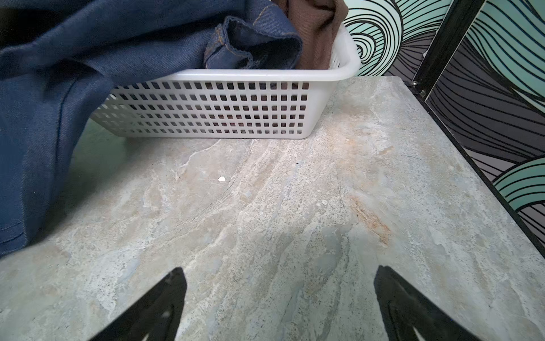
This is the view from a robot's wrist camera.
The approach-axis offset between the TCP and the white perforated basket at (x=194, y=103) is 15.2 centimeters.
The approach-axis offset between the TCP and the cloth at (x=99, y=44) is 10.3 centimeters.
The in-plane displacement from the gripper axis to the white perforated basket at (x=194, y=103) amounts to 9.0 centimeters left and 5.5 centimeters up.
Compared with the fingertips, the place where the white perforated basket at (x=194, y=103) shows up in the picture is higher.
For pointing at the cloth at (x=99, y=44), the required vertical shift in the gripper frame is up.
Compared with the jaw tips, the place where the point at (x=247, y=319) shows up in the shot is lower.
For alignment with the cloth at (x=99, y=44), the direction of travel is left.
